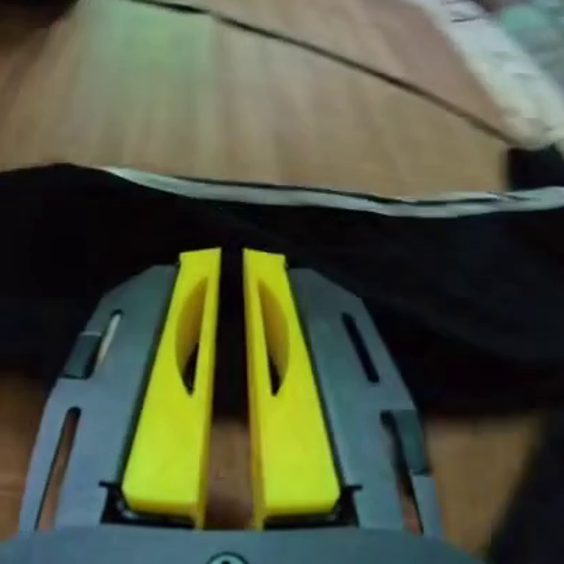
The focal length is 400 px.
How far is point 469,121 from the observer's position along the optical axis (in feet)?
2.277

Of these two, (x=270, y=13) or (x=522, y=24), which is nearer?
(x=270, y=13)

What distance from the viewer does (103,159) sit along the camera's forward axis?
0.975ft

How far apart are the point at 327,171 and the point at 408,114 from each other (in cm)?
27.0

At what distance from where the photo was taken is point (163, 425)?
0.071m

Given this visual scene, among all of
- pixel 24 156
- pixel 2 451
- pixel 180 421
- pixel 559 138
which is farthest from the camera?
pixel 559 138

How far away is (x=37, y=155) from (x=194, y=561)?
32.7cm

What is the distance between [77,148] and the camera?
292 mm

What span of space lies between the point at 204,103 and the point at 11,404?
33.5 cm

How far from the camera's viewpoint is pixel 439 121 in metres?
0.620

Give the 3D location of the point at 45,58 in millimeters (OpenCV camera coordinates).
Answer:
(-244, -237, 324)

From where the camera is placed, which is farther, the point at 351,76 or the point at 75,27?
the point at 351,76

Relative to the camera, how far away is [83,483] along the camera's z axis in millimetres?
58

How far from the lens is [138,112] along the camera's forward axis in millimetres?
338

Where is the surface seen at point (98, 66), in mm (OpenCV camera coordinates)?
(-189, -229, 348)

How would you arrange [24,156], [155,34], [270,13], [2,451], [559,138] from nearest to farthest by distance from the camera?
[2,451], [24,156], [155,34], [270,13], [559,138]

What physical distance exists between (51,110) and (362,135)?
36.4 centimetres

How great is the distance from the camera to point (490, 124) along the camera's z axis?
2.475 feet

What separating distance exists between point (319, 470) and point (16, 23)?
0.529 metres

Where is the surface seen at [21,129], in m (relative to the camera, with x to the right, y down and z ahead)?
(-0.222, -0.132, 0.275)

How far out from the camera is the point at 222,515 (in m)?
0.211

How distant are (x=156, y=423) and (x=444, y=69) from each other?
38.63 inches

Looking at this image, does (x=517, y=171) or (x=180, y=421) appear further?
(x=517, y=171)
